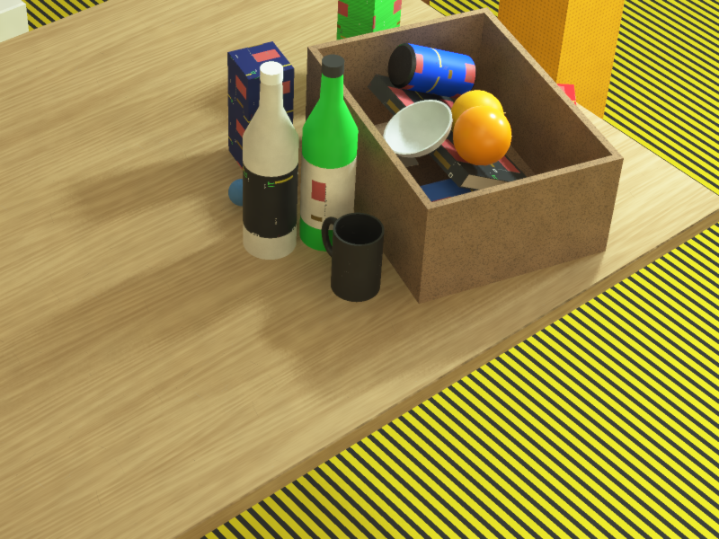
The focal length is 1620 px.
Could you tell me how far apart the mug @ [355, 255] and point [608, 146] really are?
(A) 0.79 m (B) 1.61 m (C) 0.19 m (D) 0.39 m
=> (D) 0.39 m
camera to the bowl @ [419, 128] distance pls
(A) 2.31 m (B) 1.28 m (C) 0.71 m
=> (A) 2.31 m
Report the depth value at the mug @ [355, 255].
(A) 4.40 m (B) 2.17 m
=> (B) 2.17 m
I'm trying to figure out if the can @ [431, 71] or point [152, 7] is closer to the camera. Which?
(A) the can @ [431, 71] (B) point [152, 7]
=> (A) the can @ [431, 71]
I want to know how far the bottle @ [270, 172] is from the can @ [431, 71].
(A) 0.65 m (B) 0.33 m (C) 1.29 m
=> (B) 0.33 m
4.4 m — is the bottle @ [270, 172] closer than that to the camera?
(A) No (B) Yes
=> (B) Yes
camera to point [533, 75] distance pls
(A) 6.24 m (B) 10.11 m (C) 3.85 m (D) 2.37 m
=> (D) 2.37 m
